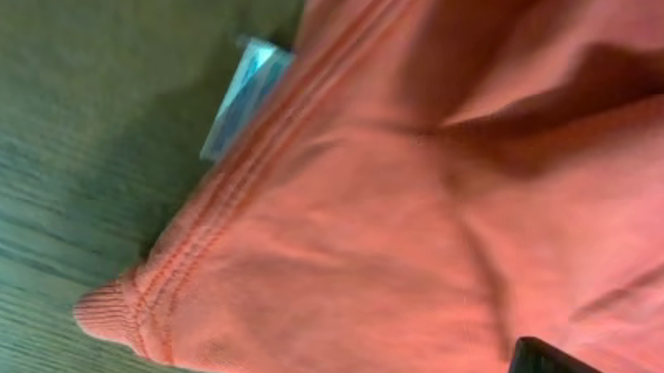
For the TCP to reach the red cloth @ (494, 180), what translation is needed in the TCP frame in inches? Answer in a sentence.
I'd say 3 inches to the right, 0 inches up and 3 inches forward.
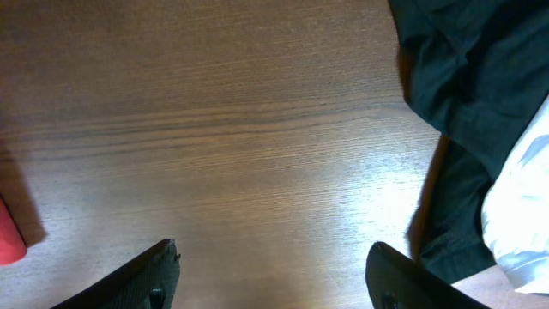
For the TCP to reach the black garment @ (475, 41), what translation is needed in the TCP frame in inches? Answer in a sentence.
I'd say 7 inches to the right, 2 inches up and 7 inches forward.
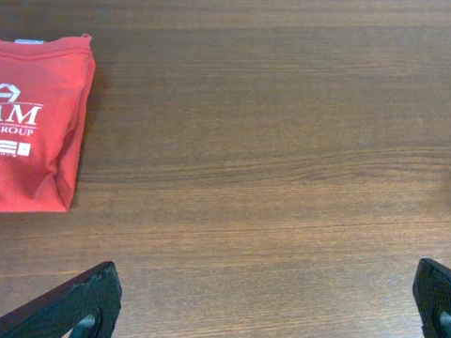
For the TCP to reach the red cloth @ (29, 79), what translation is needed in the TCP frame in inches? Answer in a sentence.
I'd say 12 inches to the left, 0 inches up and 13 inches forward.
